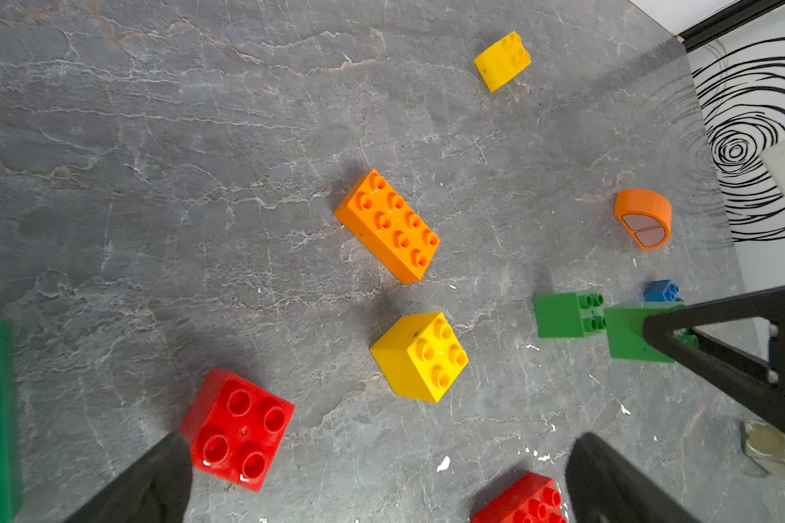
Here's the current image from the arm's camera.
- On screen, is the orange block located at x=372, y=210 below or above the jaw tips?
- Above
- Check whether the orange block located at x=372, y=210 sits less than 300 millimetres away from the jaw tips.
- Yes
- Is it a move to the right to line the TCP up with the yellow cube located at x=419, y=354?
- Yes
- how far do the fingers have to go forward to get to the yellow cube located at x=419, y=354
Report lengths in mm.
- 88 millimetres
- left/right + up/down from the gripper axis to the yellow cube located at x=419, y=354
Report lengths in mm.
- 19 millimetres to the right / 58 millimetres down
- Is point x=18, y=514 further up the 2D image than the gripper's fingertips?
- No
